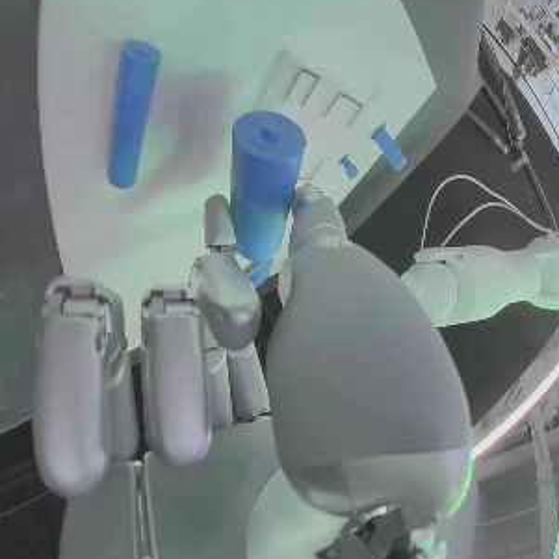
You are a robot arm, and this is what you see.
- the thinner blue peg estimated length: 5.0cm
